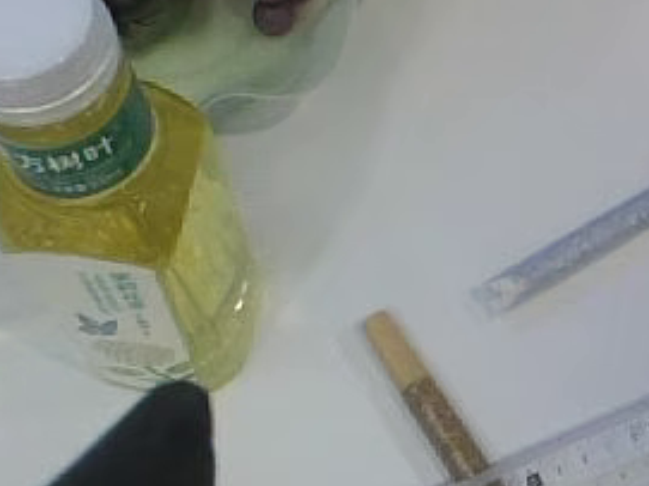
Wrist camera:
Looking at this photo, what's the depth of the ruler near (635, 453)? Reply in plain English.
436 mm, roughly.
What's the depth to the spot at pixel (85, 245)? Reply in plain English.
Looks like 347 mm.
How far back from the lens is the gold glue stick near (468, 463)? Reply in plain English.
Estimated at 436 mm.
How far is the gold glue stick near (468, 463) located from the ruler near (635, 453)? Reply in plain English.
That's roughly 63 mm.
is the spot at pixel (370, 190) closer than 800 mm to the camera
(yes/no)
yes
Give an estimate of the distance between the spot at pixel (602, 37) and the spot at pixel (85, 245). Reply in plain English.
roughly 271 mm
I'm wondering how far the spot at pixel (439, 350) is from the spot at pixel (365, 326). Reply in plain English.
Just about 31 mm.
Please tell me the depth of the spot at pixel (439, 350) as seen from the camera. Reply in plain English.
Looks like 461 mm.
